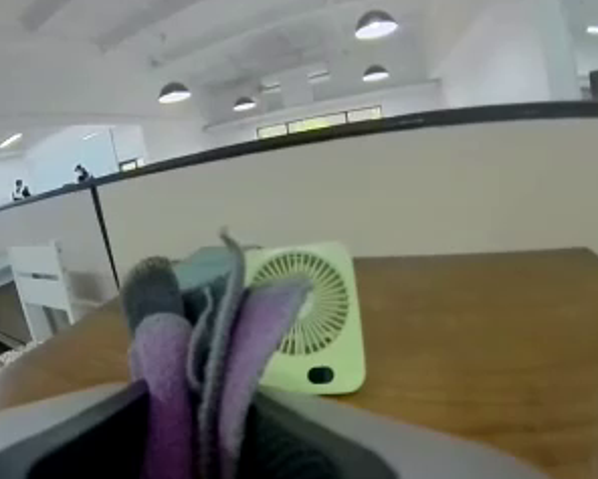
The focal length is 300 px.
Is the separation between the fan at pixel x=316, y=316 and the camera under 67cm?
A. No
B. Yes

B.

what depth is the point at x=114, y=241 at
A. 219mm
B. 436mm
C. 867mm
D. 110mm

C.

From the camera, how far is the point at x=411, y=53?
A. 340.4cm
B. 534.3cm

B.

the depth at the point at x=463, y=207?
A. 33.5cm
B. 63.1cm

B.

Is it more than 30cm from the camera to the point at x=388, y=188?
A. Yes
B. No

A.

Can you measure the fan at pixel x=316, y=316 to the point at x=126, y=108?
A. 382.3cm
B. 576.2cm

B.

